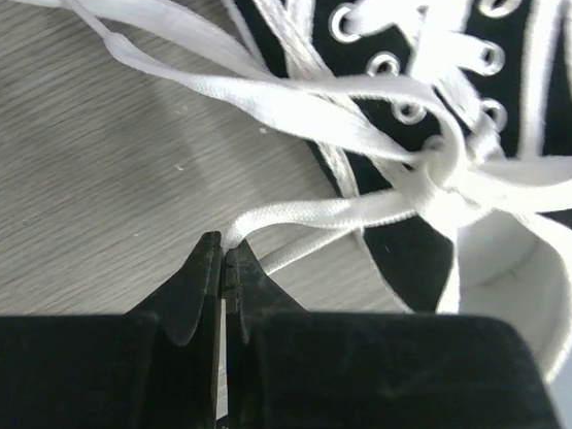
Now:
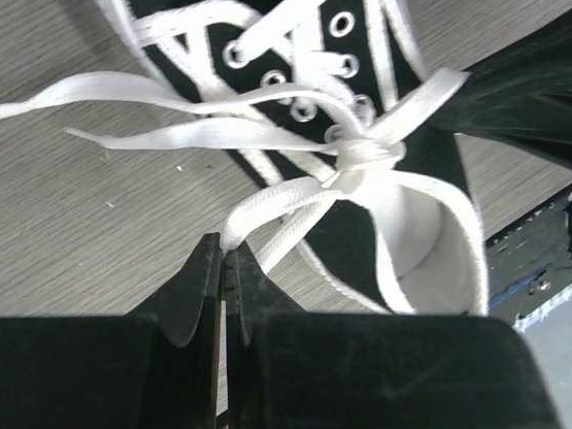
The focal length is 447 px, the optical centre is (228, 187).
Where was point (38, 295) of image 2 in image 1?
[86, 269]
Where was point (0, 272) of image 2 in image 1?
[46, 241]
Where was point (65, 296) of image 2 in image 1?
[115, 271]
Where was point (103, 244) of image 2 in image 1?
[165, 215]
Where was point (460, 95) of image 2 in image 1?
moved
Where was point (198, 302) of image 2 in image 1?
on the gripper
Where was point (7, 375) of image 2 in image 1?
on the gripper
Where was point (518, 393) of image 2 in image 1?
on the gripper
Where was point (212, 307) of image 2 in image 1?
on the gripper
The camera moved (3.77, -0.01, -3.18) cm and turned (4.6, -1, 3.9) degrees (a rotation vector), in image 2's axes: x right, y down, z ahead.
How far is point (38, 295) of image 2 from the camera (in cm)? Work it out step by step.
In image 1: (86, 269)
Lens distortion: small
Without the rotation = (86, 269) rotated by (-4.6, 1, -3.9) degrees = (99, 316)
Disparity in x = 99 - 38 = 61 px
Pixels from centre = 99 - 228 = -129 px
Depth = (focal length * move right - pixels from centre * move ahead) / disparity = (447 * 3.77 - (-129) * (-3.18)) / 61 = (1685.19 - 410.22) / 61 = 1274.97 / 61 = 20.9 cm
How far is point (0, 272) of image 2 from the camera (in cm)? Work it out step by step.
In image 1: (46, 241)
Lens distortion: small
Without the rotation = (46, 241) rotated by (-4.6, 1, -3.9) degrees = (58, 289)
Disparity in x = 58 - 0 = 58 px
Pixels from centre = 58 - 228 = -170 px
Depth = (focal length * move right - pixels from centre * move ahead) / disparity = (447 * 3.77 - (-170) * (-3.18)) / 58 = (1685.19 - 540.6) / 58 = 1144.59 / 58 = 19.7 cm
